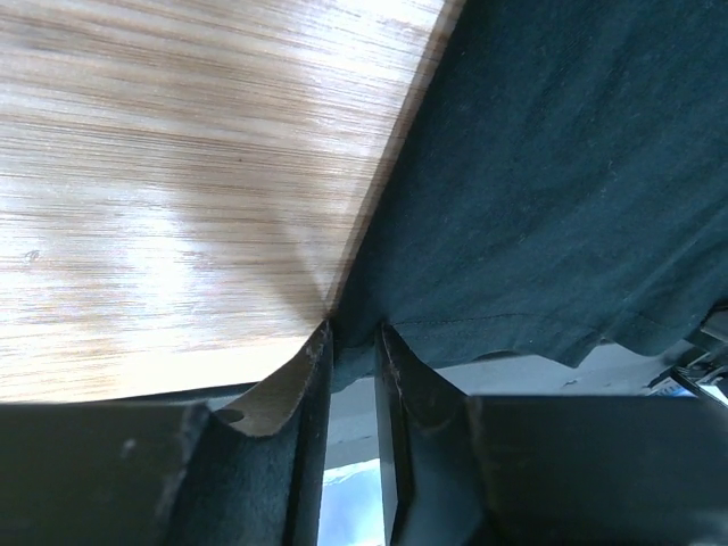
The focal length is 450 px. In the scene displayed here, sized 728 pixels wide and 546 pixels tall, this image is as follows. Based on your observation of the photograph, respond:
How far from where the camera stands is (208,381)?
0.490 feet

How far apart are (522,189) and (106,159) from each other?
0.10 m

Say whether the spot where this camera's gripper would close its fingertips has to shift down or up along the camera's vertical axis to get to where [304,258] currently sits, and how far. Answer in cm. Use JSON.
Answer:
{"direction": "up", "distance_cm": 2.3}

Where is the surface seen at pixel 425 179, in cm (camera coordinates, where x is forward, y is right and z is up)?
(10.6, 1.4, 2.3)

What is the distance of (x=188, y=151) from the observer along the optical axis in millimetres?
83

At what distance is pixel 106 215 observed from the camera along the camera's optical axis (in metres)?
0.09

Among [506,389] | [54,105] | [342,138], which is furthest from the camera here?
[506,389]

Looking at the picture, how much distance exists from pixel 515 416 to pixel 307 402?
0.181ft

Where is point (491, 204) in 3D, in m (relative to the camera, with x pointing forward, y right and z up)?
(0.121, 0.034, 0.019)

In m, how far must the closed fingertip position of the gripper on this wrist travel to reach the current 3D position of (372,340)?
0.008

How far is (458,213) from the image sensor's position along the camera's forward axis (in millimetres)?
119

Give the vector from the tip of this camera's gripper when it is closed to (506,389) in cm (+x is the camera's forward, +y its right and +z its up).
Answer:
(10.6, 8.4, -4.7)

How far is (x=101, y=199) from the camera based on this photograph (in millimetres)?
85

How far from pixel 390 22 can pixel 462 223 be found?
0.06 metres

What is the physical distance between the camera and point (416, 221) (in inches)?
4.53

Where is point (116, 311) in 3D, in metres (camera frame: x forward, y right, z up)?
(0.110, -0.061, -0.009)

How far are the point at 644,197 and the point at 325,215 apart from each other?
0.11 meters

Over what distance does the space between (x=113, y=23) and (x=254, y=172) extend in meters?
0.04

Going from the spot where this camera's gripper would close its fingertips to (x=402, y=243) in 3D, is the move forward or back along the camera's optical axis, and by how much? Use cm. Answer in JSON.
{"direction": "back", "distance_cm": 2.9}

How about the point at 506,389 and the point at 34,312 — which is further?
the point at 506,389

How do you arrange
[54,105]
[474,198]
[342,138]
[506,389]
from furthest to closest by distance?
[506,389]
[474,198]
[342,138]
[54,105]

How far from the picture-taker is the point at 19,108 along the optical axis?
0.07 m

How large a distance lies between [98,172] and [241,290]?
0.156ft

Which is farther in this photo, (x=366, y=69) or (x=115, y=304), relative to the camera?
(x=115, y=304)

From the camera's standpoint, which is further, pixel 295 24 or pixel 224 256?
pixel 224 256

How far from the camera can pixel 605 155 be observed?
12.2 centimetres

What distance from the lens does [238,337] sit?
0.443ft
